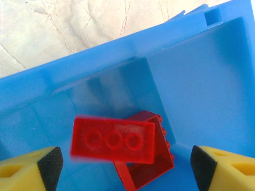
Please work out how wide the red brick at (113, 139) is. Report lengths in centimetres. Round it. That'd be about 3 cm.
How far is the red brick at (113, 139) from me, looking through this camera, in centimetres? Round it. About 12 cm from the camera.
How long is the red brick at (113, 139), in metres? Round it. My estimate is 0.06 m.
